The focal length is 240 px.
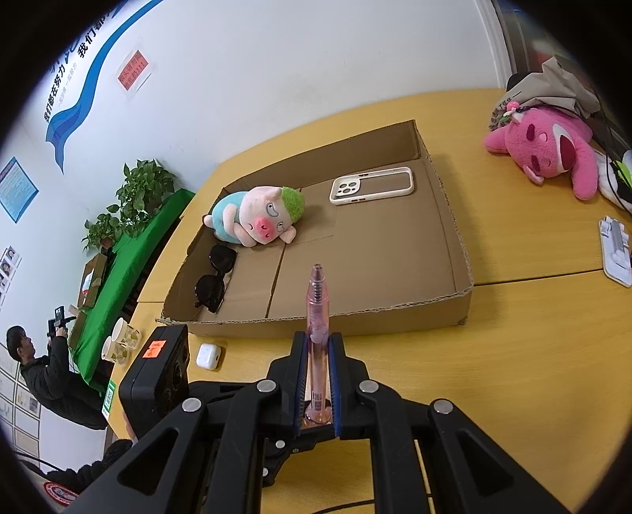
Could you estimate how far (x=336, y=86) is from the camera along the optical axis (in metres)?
0.689

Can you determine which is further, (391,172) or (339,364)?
(391,172)

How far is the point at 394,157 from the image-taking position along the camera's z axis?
40.8 centimetres

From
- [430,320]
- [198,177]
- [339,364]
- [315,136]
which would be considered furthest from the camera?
[198,177]

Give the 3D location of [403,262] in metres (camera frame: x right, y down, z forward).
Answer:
(0.109, -0.015, 0.296)

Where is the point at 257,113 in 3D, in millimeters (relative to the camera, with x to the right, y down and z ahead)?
(-250, -663, 821)

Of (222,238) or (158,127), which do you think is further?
(158,127)

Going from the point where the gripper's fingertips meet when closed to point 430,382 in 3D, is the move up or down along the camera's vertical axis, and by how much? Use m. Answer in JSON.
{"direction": "down", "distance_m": 0.072}

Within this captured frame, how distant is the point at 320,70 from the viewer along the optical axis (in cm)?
64.1

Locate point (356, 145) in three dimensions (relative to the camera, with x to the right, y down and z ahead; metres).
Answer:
(0.072, -0.238, 0.401)

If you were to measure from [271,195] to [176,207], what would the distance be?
1.149 meters

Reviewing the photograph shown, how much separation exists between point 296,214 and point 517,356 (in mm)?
375

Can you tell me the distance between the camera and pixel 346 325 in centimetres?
23.2

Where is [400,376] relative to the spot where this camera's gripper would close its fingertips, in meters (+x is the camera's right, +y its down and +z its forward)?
(0.084, 0.069, 0.095)

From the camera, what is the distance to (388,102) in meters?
0.673

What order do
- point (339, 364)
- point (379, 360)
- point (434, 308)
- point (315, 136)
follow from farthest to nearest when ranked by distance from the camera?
point (315, 136) > point (379, 360) > point (434, 308) > point (339, 364)

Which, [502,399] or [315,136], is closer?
[502,399]

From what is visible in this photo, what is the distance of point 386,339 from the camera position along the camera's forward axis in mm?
255

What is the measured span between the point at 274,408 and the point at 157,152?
4.834 ft

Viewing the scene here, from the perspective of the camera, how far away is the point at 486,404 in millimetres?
165

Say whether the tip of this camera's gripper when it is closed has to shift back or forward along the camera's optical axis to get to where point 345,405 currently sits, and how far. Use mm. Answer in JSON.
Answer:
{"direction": "back", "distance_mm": 61}

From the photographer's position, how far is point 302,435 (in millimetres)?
154

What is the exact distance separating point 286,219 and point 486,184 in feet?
1.120

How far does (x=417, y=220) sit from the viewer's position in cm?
32.2

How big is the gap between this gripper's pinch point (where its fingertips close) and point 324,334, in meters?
0.020

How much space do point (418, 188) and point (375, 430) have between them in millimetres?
381

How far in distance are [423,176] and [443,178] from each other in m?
0.037
